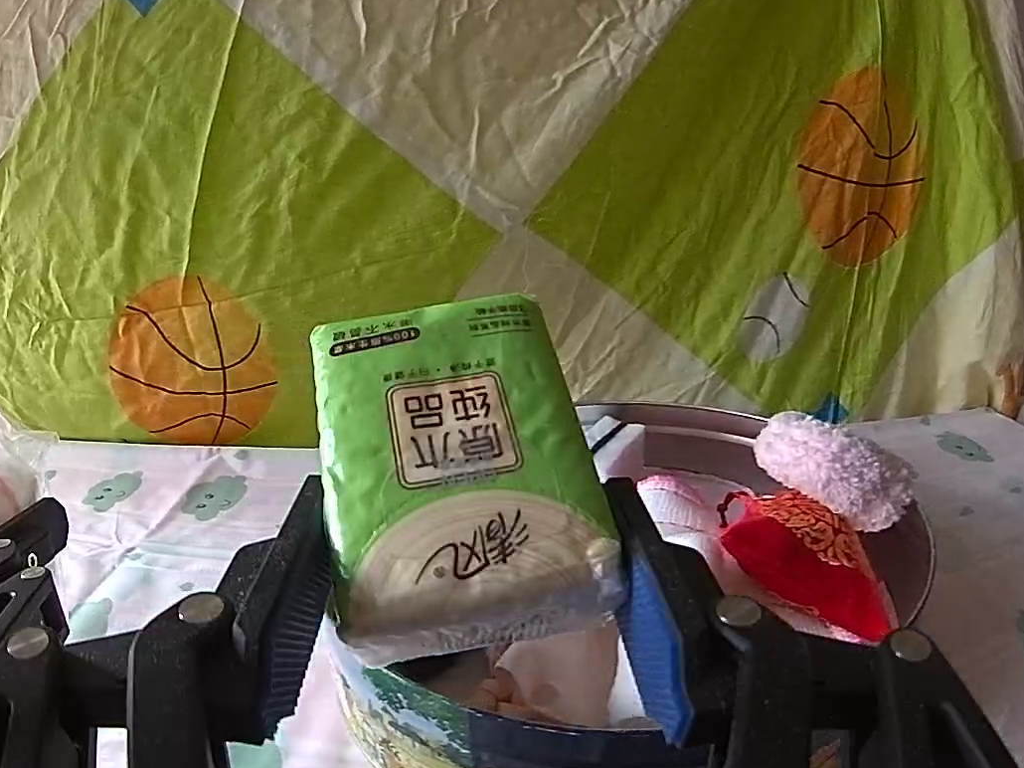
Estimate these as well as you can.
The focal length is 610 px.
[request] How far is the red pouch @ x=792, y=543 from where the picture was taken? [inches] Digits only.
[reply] 7.9
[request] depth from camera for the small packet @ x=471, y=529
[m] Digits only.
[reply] 0.096
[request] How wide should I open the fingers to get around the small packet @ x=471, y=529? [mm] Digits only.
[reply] 47
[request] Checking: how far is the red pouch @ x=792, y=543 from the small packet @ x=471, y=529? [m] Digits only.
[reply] 0.169
